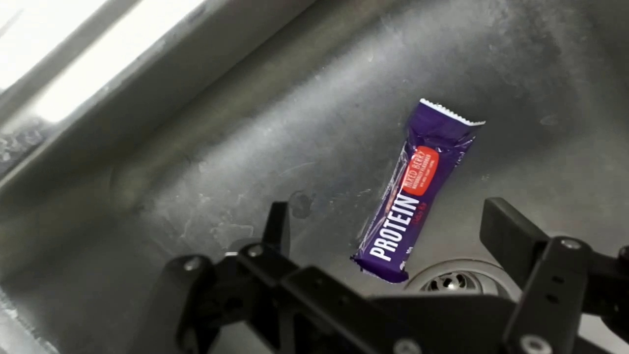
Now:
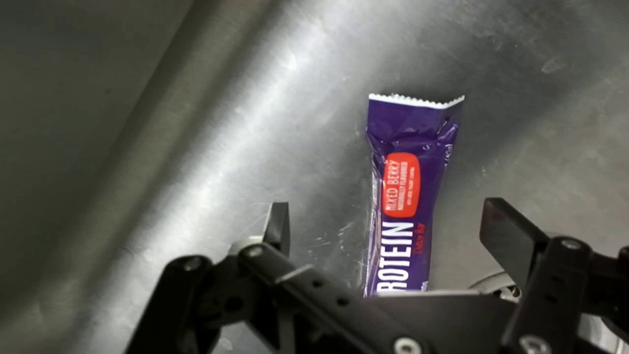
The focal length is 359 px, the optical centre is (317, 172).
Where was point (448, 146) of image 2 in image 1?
[461, 153]
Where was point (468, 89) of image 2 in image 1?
[488, 117]
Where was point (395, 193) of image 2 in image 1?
[414, 175]
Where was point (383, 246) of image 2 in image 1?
[392, 211]
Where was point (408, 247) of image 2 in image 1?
[409, 217]
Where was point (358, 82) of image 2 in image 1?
[413, 87]
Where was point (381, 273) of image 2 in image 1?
[382, 231]
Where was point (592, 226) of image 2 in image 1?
hidden
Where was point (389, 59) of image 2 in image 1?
[441, 78]
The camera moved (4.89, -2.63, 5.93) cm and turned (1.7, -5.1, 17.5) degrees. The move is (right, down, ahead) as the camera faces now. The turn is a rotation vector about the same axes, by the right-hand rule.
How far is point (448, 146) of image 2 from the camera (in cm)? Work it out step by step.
Match in image 1: (461, 153)
Lens distortion: small
Without the rotation = (461, 153) rotated by (-1.7, 5.1, -17.5) degrees = (487, 114)
Disparity in x = 487 − 448 = 39 px
Pixels from centre = 487 − 317 = 170 px
Depth = (focal length × move right − pixels from centre × move ahead) / disparity = (359 × 4.89 − 170 × 5.93) / 39 = (1755.51 − 1008.1) / 39 = 747.41 / 39 = 19.2 cm
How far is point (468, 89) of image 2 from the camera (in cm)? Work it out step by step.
Match in image 1: (488, 117)
Lens distortion: small
Without the rotation = (488, 117) rotated by (-1.7, 5.1, -17.5) degrees = (503, 70)
Disparity in x = 503 − 468 = 35 px
Pixels from centre = 503 − 317 = 186 px
Depth = (focal length × move right − pixels from centre × move ahead) / disparity = (359 × 4.89 − 186 × 5.93) / 35 = (1755.51 − 1102.98) / 35 = 652.53 / 35 = 18.6 cm
